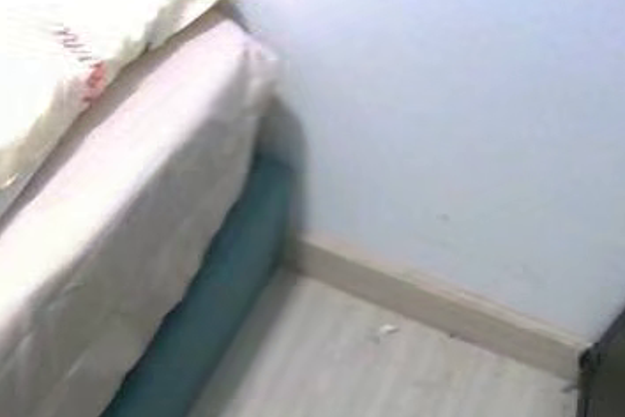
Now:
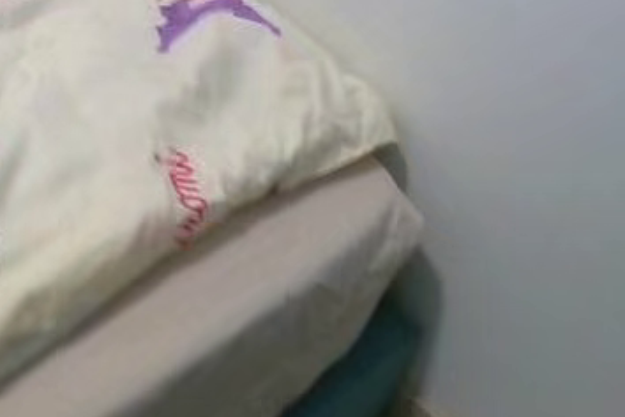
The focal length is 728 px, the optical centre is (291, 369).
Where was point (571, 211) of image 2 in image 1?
[395, 12]
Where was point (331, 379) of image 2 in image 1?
[233, 221]
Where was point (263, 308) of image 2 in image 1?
[176, 144]
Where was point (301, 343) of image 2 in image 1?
[208, 179]
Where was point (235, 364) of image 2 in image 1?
[167, 199]
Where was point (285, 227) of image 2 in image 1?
[168, 77]
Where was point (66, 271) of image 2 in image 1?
[7, 133]
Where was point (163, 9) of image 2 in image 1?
out of view
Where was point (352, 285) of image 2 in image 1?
[235, 121]
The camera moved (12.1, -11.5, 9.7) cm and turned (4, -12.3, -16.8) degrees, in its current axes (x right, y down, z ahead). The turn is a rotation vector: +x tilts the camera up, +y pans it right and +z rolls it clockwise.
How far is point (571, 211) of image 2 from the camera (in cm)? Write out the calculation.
Match in image 1: (395, 12)
Lens distortion: small
Corrected for the turn = (395, 12) rotated by (-4, 12.3, 16.8) degrees = (652, 120)
Shift in y = 120 - 211 = -91 px
Pixels from centre = 120 - 369 = -249 px
Depth = (focal length * move down - pixels from centre * move ahead) / shift = (728 * (-11.5) - (-249) * 9.7) / (-91) = (-8372 - (-2415.3)) / (-91) = -5956.7 / (-91) = 65.5 cm
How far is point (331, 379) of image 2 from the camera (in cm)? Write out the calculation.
Match in image 1: (233, 221)
Lens distortion: small
Corrected for the turn = (233, 221) rotated by (-4, 12.3, 16.8) degrees = (426, 284)
Shift in x = 426 - 331 = 95 px
Pixels from centre = 426 - 291 = 135 px
Depth = (focal length * move right - pixels from centre * move ahead) / shift = (728 * 12.1 - 135 * 9.7) / 95 = (8808.8 - 1309.5) / 95 = 7499.3 / 95 = 78.9 cm
